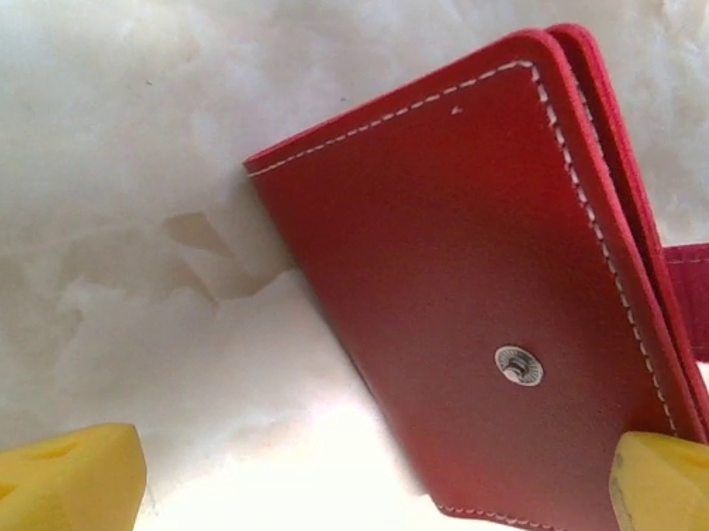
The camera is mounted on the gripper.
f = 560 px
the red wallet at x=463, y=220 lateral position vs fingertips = right: 1.4 cm
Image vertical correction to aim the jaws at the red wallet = up
